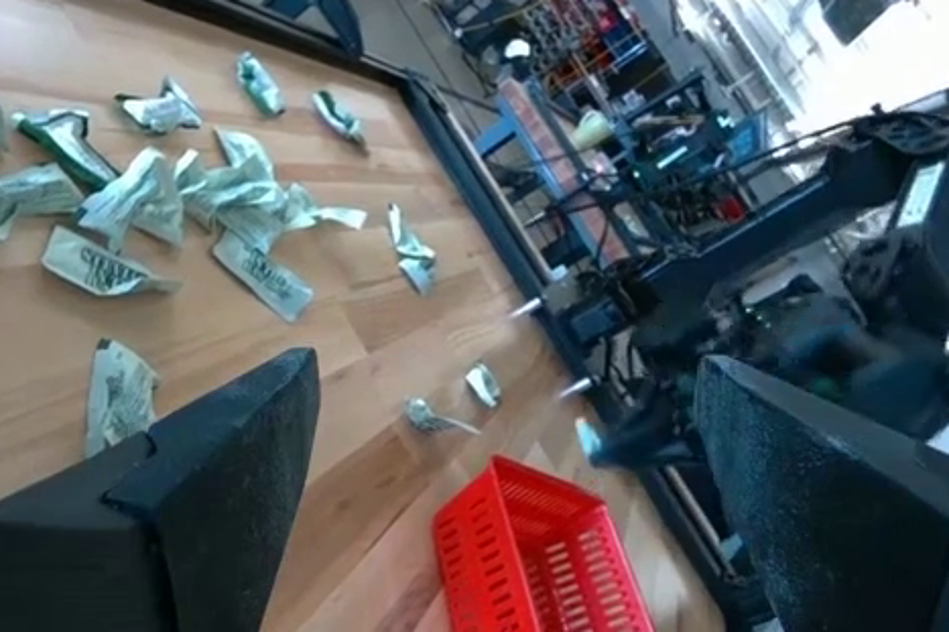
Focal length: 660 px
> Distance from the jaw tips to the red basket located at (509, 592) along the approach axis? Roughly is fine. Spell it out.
one hundred fifty-eight millimetres
